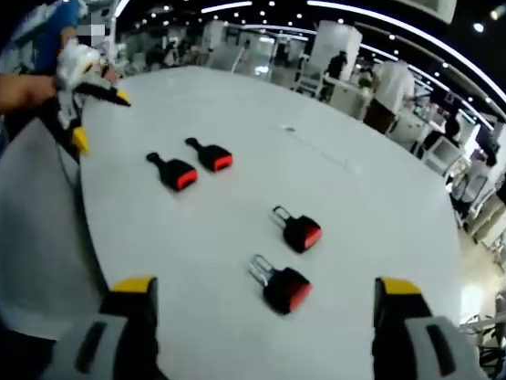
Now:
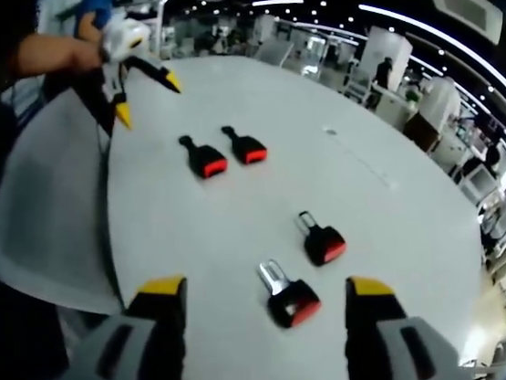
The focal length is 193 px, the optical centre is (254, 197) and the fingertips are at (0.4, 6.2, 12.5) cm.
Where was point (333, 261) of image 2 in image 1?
[313, 246]
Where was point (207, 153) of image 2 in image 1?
[176, 167]
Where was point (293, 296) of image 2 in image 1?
[284, 283]
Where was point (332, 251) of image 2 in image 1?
[310, 237]
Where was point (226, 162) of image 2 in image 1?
[196, 172]
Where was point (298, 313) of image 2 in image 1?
[293, 299]
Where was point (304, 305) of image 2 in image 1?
[297, 290]
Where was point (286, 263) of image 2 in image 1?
[270, 255]
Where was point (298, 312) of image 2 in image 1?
[292, 298]
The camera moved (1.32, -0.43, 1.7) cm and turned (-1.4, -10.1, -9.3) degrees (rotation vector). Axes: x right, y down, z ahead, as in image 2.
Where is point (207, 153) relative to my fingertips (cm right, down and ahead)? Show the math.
Same point in image 1: (176, 167)
Lens distortion: too large to triangulate
Estimated depth: about 33.6 cm
Right of the camera: about -8.4 cm
Down from the camera: about -7.9 cm
From the fingertips = (right, down, depth) - fingertips = (-8.4, -7.9, 33.6) - (0.4, 6.2, 12.5) = (-8.8, -14.1, 21.1) cm
Is that point where the fingertips would close? no
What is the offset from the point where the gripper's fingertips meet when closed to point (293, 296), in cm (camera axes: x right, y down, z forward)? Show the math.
Same point in image 1: (284, 283)
Lens distortion: too large to triangulate
Estimated depth: about 19.6 cm
Right of the camera: about 4.5 cm
Down from the camera: about 11.2 cm
From the fingertips = (right, down, depth) - fingertips = (4.5, 11.2, 19.6) - (0.4, 6.2, 12.5) = (4.1, 5.0, 7.1) cm
Is that point where the fingertips would close? no
